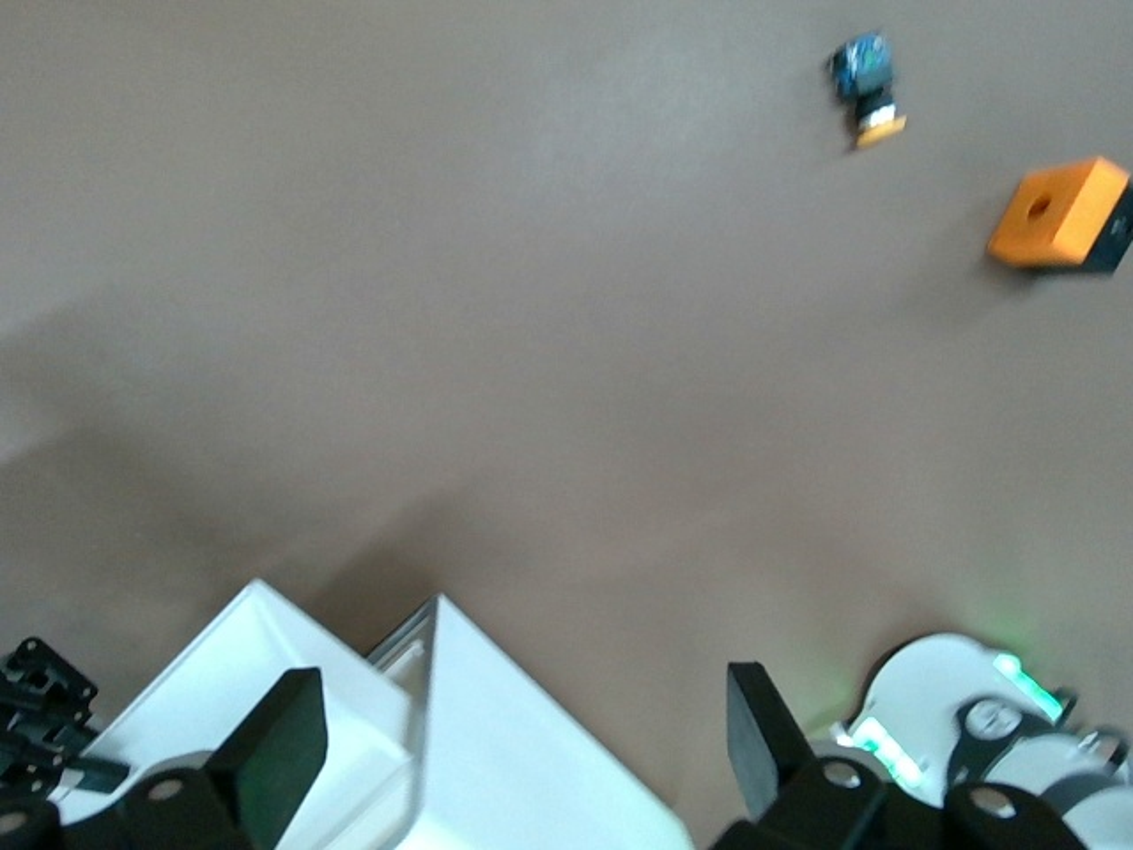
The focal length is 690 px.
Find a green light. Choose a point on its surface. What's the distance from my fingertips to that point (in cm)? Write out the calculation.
Where the fingertips would meet: at (525, 677), depth: about 16.4 cm
Green light: at (1009, 664), depth: about 69.8 cm
Forward = object depth - fingertip depth = 69.8 - 16.4 = 53.4 cm
Right of the fingertips: about 46.2 cm
Down from the fingertips: about 18.4 cm
Straight-line distance = sqrt(forward^2 + right^2 + down^2) = sqrt(53.4^2 + 46.2^2 + 18.4^2) = 73.0 cm
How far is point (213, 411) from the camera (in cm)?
55.8
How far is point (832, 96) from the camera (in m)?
0.57
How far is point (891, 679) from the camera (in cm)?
67.5
